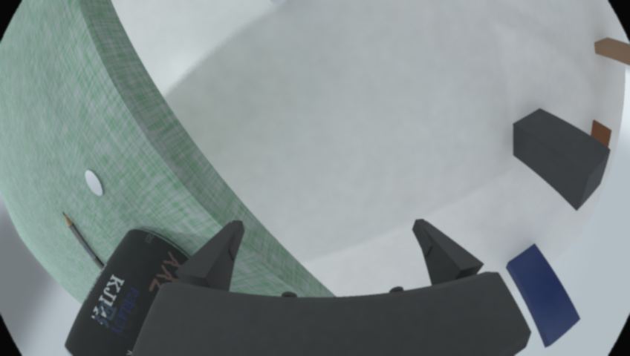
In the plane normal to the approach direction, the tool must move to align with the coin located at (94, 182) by 0.16 meters to the left and 0.03 meters up.
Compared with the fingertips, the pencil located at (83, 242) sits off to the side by 0.28 meters to the left.
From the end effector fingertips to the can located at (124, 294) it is 0.13 meters.
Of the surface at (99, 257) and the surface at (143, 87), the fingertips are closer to the surface at (143, 87).
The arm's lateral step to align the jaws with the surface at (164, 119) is 0.09 meters to the left.
